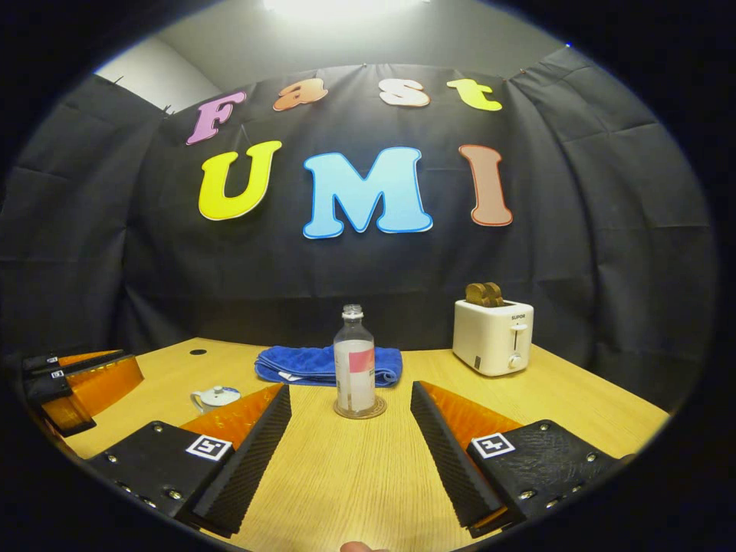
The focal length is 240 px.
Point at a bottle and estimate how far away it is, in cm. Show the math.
Location: (353, 340)
Opposite edges: (335, 360), (373, 359)
Span in pixels = √((373 − 335)² + (360 − 359)²) = 38 px
True span ≈ 5.1 cm
Depth = focal length × true span ÷ span in pixels = 240 × 5.1 ÷ 38 = 32.2 cm
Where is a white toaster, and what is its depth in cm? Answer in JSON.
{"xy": [492, 328], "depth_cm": 38.0}
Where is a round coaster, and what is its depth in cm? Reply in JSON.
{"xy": [376, 409], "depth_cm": 32.5}
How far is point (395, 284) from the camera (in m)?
0.578
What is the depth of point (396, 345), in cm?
59.5
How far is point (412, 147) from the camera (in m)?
0.561
